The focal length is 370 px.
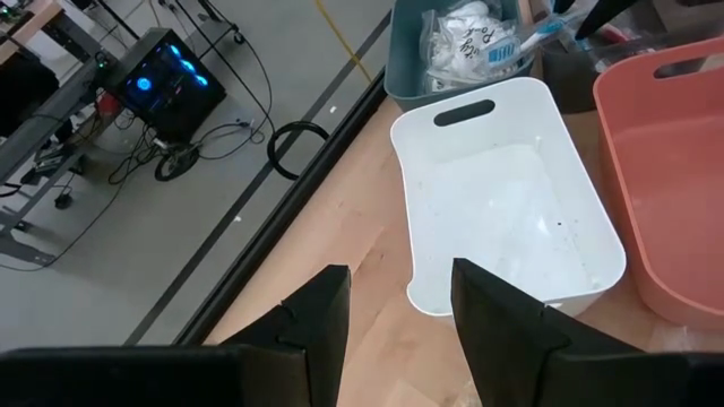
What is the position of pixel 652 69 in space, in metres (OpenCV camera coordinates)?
(0.227, -0.109, 0.287)

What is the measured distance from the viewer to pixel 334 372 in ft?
0.268

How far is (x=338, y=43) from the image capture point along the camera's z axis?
2.131 meters

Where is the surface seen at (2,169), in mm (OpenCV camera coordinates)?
(-1903, -199, 1908)

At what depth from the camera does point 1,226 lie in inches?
83.39

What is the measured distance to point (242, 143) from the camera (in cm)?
201.0

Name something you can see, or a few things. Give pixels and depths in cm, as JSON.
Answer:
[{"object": "white bin", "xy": [509, 215], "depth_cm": 33.7}]

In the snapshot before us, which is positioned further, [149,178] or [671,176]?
[149,178]

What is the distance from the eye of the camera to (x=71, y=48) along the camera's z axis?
2.064 m

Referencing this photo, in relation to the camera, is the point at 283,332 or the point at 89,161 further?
the point at 89,161

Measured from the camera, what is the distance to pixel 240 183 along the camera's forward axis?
184.1 centimetres

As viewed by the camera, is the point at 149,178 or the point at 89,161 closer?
the point at 149,178

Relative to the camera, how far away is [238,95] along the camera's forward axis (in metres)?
2.276

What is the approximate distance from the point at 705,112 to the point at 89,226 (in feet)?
8.992

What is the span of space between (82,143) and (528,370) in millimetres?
2945

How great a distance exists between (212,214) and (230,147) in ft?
1.404

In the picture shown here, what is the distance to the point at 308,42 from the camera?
7.437 feet

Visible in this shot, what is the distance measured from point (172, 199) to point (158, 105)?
57.5 cm
